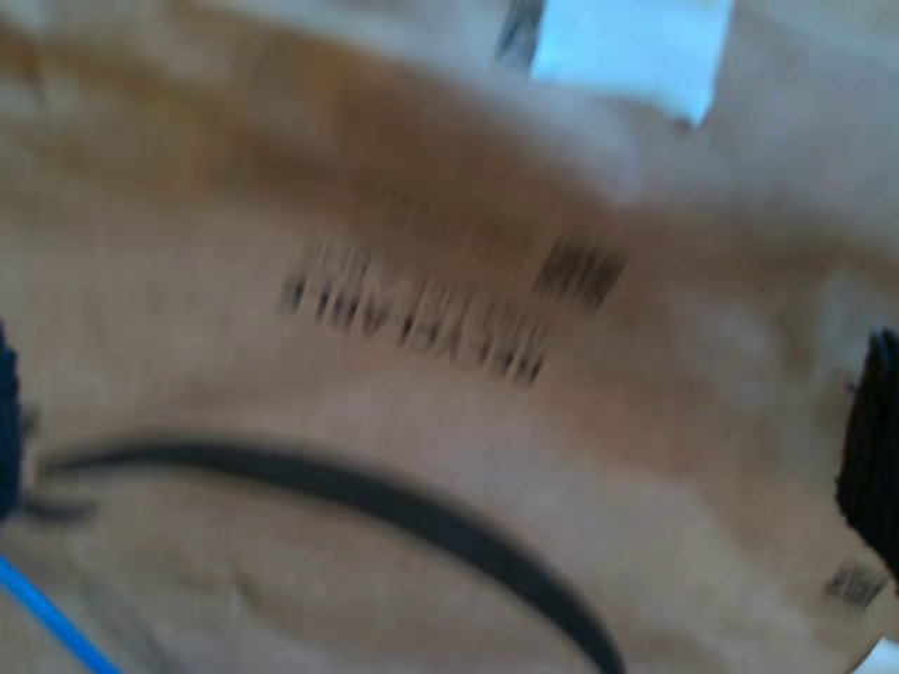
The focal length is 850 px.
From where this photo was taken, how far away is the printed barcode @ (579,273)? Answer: Around 12 inches.
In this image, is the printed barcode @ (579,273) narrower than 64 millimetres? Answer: Yep
